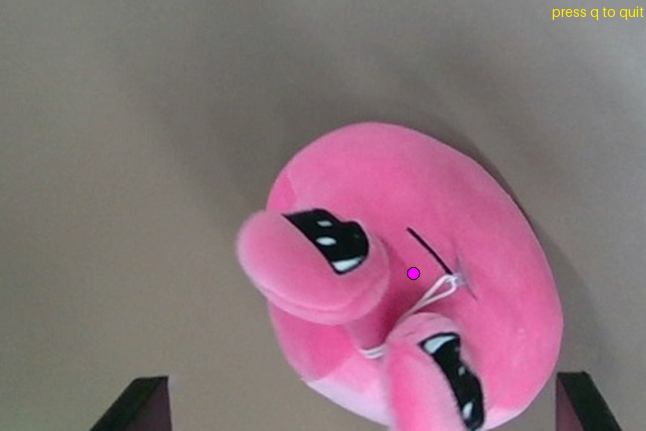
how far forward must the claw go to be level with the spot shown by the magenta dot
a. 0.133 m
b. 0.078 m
a.
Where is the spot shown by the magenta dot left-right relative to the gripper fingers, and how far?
0.015 m right
